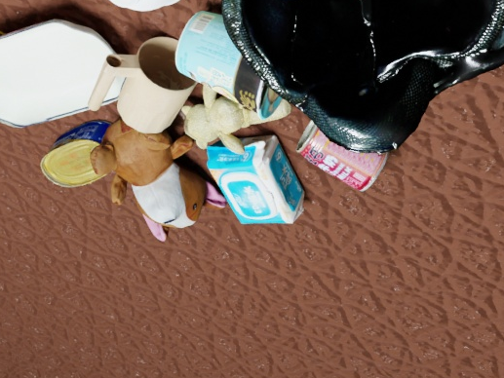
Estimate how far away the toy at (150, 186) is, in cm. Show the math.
Opposite edges: (120, 119), (183, 228)
Actual size: about 17.4 cm
Size in pixels = sqrt((183 - 120)^2 + (228 - 119)^2) = 126 px
Focal length: about 890 px
Distance from the camera = focal length * actual size / size in pixels = 890 * 17.4 / 126 = 122.9 cm
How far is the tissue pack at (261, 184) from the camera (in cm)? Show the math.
Opposite edges: (212, 177), (298, 178)
Actual size: about 11.4 cm
Size in pixels = sqrt((298 - 212)^2 + (178 - 177)^2) = 86 px
Distance from the camera = focal length * actual size / size in pixels = 890 * 11.4 / 86 = 118.0 cm
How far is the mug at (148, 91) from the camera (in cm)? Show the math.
Opposite edges: (172, 37), (131, 128)
Actual size: about 12.6 cm
Size in pixels = sqrt((172 - 131)^2 + (128 - 37)^2) = 100 px
Distance from the camera = focal length * actual size / size in pixels = 890 * 12.6 / 100 = 112.1 cm
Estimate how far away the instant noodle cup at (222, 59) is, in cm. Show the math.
Opposite edges: (191, 16), (267, 118)
Actual size: about 14.8 cm
Size in pixels = sqrt((267 - 191)^2 + (118 - 16)^2) = 127 px
Distance from the camera = focal length * actual size / size in pixels = 890 * 14.8 / 127 = 103.7 cm
